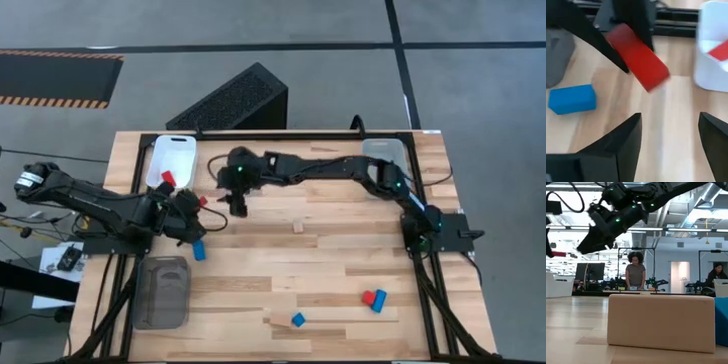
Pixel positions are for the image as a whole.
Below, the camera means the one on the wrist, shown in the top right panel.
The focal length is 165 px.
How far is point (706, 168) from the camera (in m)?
0.22
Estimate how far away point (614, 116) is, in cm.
25.5
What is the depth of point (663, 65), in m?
0.14
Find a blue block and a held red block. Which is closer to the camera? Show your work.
Blue block: at (572, 98), depth ≈ 23.7 cm
Held red block: at (638, 57), depth ≈ 14.8 cm
Depths: 14.8 < 23.7
Closer to the camera: held red block
